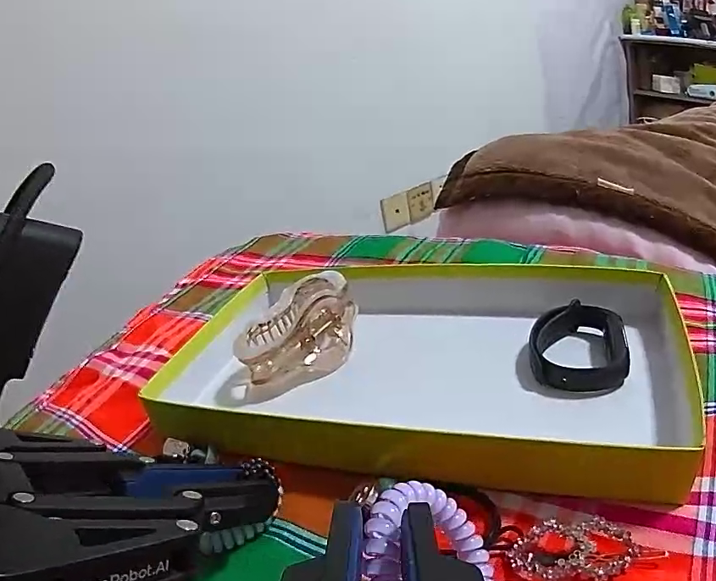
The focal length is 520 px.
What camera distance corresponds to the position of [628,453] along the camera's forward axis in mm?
166

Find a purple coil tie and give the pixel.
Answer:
[448, 524]

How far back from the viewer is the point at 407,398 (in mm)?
264

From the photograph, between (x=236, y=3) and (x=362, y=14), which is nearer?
(x=236, y=3)

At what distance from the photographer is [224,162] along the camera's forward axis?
3.332 feet

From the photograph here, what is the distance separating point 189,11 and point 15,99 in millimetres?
365

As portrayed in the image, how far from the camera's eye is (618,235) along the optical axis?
44.7 cm

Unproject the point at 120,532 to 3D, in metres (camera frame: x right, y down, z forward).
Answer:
(-0.069, 0.066, 0.126)

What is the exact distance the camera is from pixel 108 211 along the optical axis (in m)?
0.887

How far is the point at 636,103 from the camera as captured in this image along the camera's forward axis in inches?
79.65

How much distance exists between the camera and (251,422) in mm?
231

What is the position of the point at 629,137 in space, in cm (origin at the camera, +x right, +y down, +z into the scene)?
(34.7, -21.5, 59.8)

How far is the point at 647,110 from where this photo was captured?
200.0cm

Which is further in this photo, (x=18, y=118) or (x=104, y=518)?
(x=18, y=118)

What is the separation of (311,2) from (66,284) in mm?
776

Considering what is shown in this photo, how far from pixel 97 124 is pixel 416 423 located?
86.2cm

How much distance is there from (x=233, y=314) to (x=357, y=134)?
0.946 metres

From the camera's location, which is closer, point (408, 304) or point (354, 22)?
point (408, 304)
